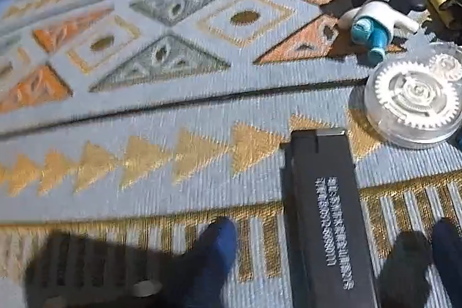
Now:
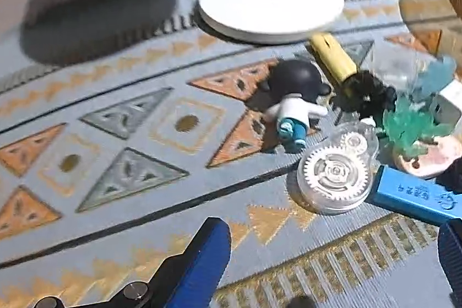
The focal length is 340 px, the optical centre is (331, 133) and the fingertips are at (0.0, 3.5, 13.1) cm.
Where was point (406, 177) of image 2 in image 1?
out of view
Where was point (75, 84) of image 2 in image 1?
out of view
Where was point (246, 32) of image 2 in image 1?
out of view
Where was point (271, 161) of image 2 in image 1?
[336, 70]
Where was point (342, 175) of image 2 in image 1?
[425, 97]
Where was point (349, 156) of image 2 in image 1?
[438, 79]
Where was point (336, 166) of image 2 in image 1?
[419, 85]
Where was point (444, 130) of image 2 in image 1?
out of view
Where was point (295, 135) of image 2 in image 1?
[373, 41]
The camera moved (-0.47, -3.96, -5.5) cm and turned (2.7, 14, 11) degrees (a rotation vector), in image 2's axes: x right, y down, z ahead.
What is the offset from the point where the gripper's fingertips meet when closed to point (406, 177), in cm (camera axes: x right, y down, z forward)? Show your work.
Match in image 1: out of view, so can't triangulate
Depth: about 21.9 cm
Right of the camera = (x - centre x) * depth / focal length = (406 - 331) * 21.9 / 340 = 4.8 cm
Down from the camera = (y - centre y) * depth / focal length = (177 - 133) * 21.9 / 340 = 2.8 cm
Offset = (right, down, depth) - fingertips = (4.8, 2.8, 21.9) - (0.0, 3.5, 13.1) = (4.8, -0.7, 8.8) cm
If I closed now, would that point be between the fingertips? no
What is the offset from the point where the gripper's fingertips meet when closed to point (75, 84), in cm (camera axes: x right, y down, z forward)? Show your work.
Match in image 1: out of view, so can't triangulate
Depth: about 24.0 cm
Right of the camera: about -23.0 cm
Down from the camera: about -4.4 cm
Offset = (right, down, depth) - fingertips = (-23.0, -4.4, 24.0) - (0.0, 3.5, 13.1) = (-23.0, -7.9, 10.9) cm
If I closed now, would that point be between the fingertips? no
